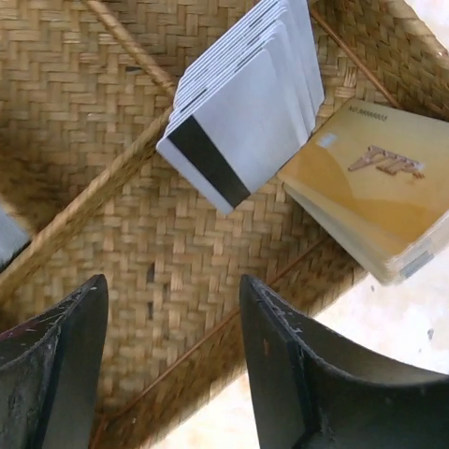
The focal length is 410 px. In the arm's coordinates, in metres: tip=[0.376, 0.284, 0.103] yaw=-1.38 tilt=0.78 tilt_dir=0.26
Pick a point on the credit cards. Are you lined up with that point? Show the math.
Credit cards: pixel (274, 140)
Spot straight below the gripper: (185, 249)
Error right in the picture: about 0.043 m
Error up in the picture: about 0.057 m
Picture right, in the arm's axes = (cos(yaw), sin(yaw)) = (cos(-1.38), sin(-1.38)) = (0.190, -0.982)
Picture up, in the arm's axes = (-sin(yaw), cos(yaw)) = (0.982, 0.190)
Move = error right * picture right + error up * picture up = 0.043 * (0.190, -0.982) + 0.057 * (0.982, 0.190) = (0.064, -0.031) m
Goal = tip + move = (0.376, 0.284) + (0.064, -0.031) = (0.440, 0.253) m
Distance to move = sqrt(0.064^2 + (-0.031)^2) = 0.071 m
Lined up (within 0.02 m)? 0.071 >= 0.02, so no
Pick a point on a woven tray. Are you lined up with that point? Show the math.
Woven tray: pixel (21, 94)
Spot straight below the gripper: (185, 249)
Error right in the picture: about -0.091 m
Error up in the picture: about 0.086 m
Picture right, in the arm's axes = (cos(yaw), sin(yaw)) = (cos(-1.38), sin(-1.38)) = (0.190, -0.982)
Picture up, in the arm's axes = (-sin(yaw), cos(yaw)) = (0.982, 0.190)
Move = error right * picture right + error up * picture up = -0.091 * (0.190, -0.982) + 0.086 * (0.982, 0.190) = (0.067, 0.106) m
Goal = tip + move = (0.376, 0.284) + (0.067, 0.106) = (0.443, 0.390) m
Distance to move = sqrt(0.067^2 + 0.106^2) = 0.125 m
Lined up (within 0.02 m)? 0.125 >= 0.02, so no
